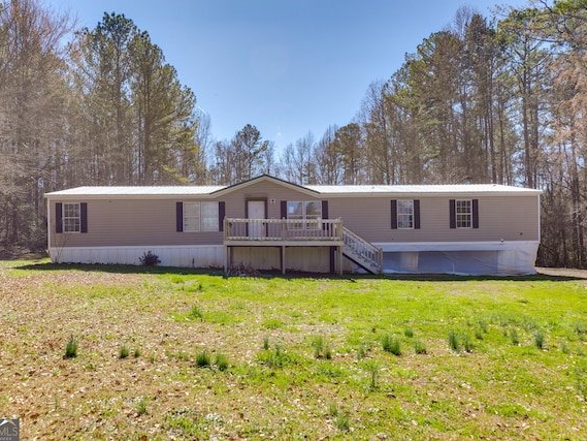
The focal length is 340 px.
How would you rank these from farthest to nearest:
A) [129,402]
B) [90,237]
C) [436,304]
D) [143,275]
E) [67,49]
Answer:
[67,49]
[90,237]
[143,275]
[436,304]
[129,402]

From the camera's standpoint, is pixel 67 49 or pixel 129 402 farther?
pixel 67 49

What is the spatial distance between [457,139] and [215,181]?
20.4 metres

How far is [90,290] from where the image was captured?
821 cm

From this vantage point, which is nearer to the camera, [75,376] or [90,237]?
[75,376]

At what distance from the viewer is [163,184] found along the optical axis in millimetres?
25071

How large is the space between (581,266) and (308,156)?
22869mm

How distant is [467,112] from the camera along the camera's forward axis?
902 inches

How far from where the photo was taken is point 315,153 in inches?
1343

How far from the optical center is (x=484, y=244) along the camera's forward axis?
1533 centimetres

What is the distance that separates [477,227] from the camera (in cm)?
1535

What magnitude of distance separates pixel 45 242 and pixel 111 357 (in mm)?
19813

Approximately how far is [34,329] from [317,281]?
7.81 metres

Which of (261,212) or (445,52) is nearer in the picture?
(261,212)

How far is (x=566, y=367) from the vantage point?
14.7 feet

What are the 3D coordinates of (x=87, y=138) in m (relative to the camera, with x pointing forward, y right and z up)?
(22.68, -13.95, 5.51)

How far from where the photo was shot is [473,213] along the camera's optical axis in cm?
1530

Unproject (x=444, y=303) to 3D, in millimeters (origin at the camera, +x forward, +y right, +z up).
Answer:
(8032, 3489, -1915)

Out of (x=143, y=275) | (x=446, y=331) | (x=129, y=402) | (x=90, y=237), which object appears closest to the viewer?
(x=129, y=402)

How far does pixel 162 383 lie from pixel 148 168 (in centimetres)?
2245

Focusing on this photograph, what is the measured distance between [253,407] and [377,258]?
38.1 feet

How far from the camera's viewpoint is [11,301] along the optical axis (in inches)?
270

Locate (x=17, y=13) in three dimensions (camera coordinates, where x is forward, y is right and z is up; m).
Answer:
(17.76, -14.73, 10.99)
